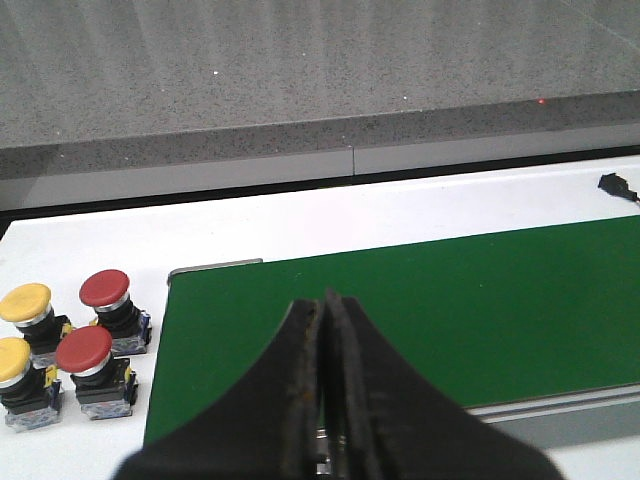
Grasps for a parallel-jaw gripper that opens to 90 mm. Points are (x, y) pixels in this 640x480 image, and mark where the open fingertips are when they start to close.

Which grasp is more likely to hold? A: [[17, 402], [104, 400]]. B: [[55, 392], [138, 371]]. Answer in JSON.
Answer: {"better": "B", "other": "slips"}

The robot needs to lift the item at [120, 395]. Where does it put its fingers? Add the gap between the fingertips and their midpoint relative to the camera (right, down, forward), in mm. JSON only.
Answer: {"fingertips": [[59, 373], [137, 368]], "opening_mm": 58, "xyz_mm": [-165, 114, 367]}

